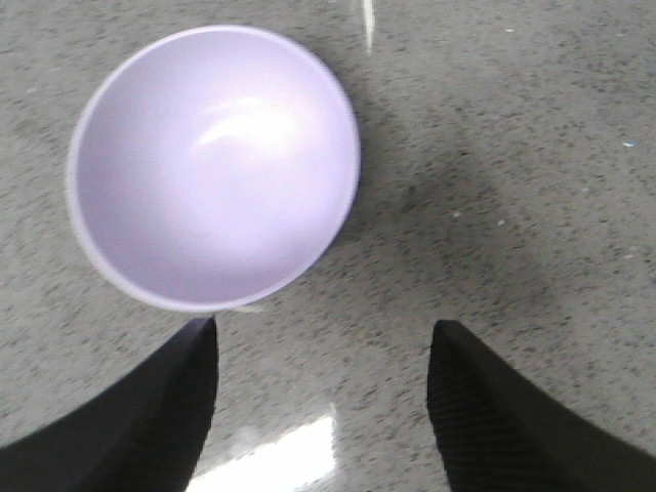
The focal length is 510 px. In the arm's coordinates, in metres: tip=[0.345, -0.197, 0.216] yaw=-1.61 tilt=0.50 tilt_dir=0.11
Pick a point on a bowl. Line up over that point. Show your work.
Bowl: at (212, 171)
Where the gripper would land: (342, 322)
Error right in the picture ≈ -0.073 m
Error up in the picture ≈ 0.082 m
Picture right, in the arm's axes = (cos(yaw), sin(yaw)) = (cos(-1.61), sin(-1.61)) = (-0.039, -0.999)
Picture up, in the arm's axes = (-sin(yaw), cos(yaw)) = (0.999, -0.039)
Move = error right × picture right + error up × picture up = -0.073 × (-0.039, -0.999) + 0.082 × (0.999, -0.039) = (0.085, 0.070) m
Goal = tip + move = (0.345, -0.197) + (0.085, 0.070) = (0.430, -0.127) m
Distance to move = √(0.085² + 0.070²) = 0.110 m
Lined up to begin with (within 0.02 m)? 0.110 ≥ 0.02, so no
